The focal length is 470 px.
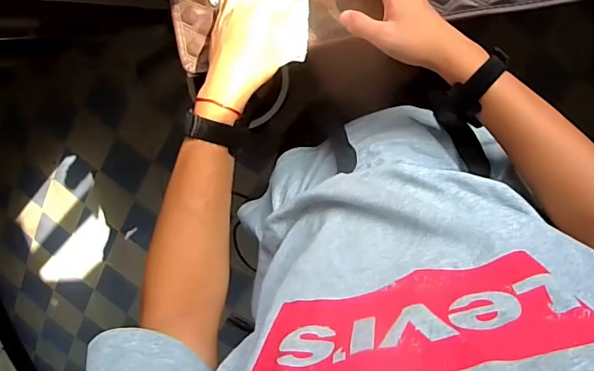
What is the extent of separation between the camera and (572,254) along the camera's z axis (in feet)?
1.018

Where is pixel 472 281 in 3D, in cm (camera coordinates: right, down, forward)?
(11.3, 6.6, 29.3)

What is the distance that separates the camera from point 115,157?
161.9 centimetres

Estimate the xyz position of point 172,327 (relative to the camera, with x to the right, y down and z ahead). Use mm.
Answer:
(-114, 131, 407)

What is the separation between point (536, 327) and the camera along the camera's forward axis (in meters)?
0.236

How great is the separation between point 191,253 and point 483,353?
0.948ft

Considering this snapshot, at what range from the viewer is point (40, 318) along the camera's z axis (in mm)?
2021

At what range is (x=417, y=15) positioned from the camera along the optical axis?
41.6 cm

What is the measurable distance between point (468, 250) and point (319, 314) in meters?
0.115

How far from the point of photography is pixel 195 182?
454mm

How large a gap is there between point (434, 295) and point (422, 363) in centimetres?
6.0

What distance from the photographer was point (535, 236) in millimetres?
345

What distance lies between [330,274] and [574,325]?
0.183m

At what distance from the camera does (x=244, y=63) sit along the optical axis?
1.530 ft

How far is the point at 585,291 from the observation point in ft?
0.905

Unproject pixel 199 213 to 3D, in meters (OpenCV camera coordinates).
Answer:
(-0.094, 0.029, 0.451)
